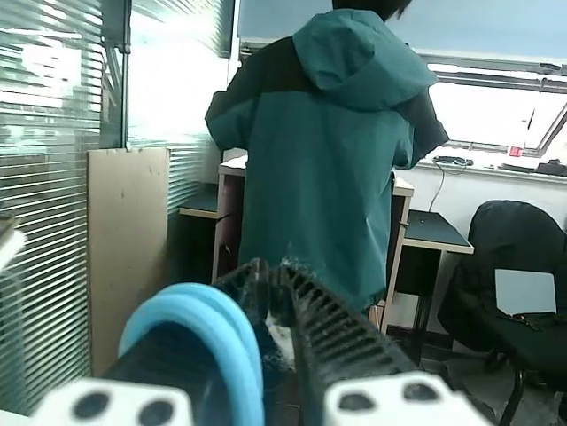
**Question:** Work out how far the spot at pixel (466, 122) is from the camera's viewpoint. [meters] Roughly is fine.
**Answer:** ~2.02 meters

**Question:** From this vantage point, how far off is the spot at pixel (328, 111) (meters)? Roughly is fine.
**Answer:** ~0.79 meters

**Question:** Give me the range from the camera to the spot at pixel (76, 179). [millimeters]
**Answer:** ~952 millimeters

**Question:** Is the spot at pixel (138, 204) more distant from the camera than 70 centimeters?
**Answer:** Yep

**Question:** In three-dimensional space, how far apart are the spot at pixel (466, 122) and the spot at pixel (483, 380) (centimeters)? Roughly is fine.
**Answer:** ~126 centimeters

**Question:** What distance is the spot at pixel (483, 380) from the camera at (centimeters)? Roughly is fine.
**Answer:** ~192 centimeters

